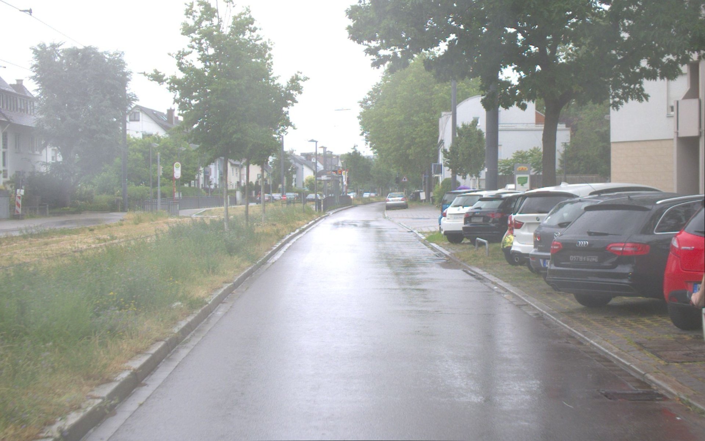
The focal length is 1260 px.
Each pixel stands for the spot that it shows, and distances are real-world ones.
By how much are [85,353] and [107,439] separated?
193 cm

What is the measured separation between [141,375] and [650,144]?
134 ft

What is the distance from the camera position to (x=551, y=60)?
30.1m

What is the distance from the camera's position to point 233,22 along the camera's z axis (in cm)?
2968

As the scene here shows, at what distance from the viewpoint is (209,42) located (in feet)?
97.5

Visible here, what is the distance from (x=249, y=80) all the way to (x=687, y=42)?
32.7 feet

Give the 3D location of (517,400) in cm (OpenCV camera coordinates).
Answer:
(129, 141, 970)

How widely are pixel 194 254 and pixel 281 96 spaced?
1433cm

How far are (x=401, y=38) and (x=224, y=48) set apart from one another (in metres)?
5.09

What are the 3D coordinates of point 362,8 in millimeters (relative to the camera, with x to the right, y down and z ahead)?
(307, -4871, 29775)

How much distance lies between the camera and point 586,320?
49.6ft

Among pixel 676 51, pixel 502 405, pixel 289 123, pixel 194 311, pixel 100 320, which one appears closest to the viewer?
pixel 502 405

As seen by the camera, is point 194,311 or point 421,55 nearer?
point 194,311

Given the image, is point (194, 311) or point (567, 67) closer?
point (194, 311)

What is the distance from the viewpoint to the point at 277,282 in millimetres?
20834

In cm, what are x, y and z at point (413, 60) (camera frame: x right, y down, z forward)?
(139, -339, 2756)

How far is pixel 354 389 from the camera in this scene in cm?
1009

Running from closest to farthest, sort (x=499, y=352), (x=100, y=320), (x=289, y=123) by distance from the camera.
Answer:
(x=100, y=320) < (x=499, y=352) < (x=289, y=123)

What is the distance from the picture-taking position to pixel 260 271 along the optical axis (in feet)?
74.3

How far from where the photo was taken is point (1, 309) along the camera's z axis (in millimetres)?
10253

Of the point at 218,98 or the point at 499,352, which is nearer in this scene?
the point at 499,352

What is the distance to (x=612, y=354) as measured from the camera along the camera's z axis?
40.4 ft

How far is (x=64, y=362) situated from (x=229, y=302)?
24.6 feet
